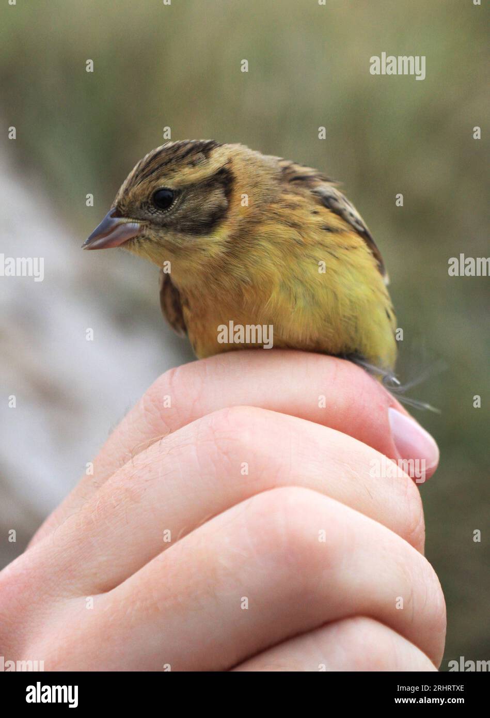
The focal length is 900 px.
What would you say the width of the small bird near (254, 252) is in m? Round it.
0.04 m
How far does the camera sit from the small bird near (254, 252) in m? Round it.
0.17 m
